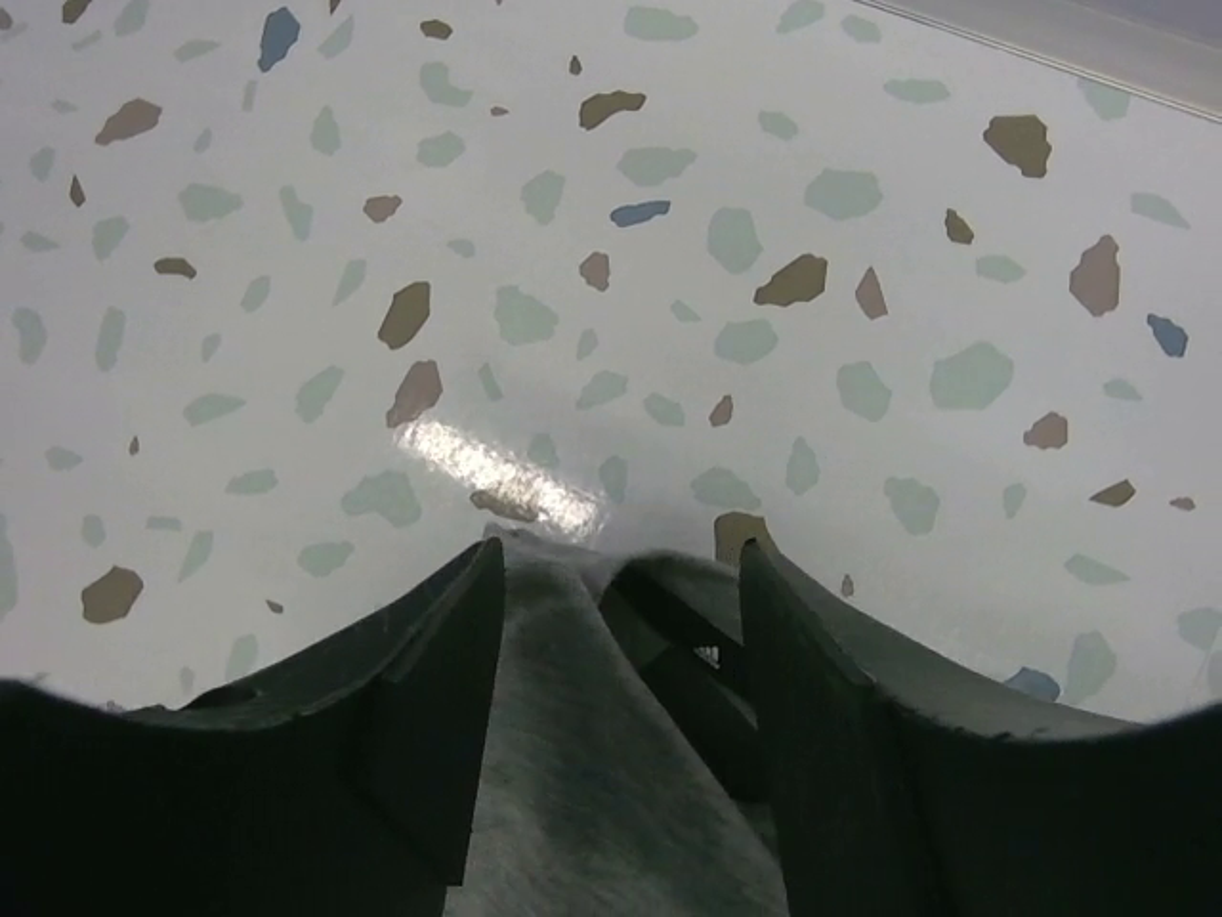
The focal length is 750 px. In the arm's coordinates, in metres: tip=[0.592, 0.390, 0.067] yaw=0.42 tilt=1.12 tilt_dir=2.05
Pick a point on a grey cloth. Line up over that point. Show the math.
Grey cloth: pixel (604, 816)
Going straight down, the gripper lands at: (638, 578)
Error right in the picture ≈ -0.005 m
Error up in the picture ≈ -0.051 m
Picture right, in the arm's axes = (cos(yaw), sin(yaw)) = (cos(0.42), sin(0.42)) = (0.913, 0.408)
Picture up, in the arm's axes = (-sin(yaw), cos(yaw)) = (-0.408, 0.913)
Move = error right × picture right + error up × picture up = -0.005 × (0.913, 0.408) + (-0.051) × (-0.408, 0.913) = (0.016, -0.049) m
Goal = tip + move = (0.592, 0.390) + (0.016, -0.049) = (0.608, 0.341) m
Length of the move = √(0.016² + (-0.049)²) = 0.052 m
Lined up already (within 0.02 m)? 0.052 ≥ 0.02, so no
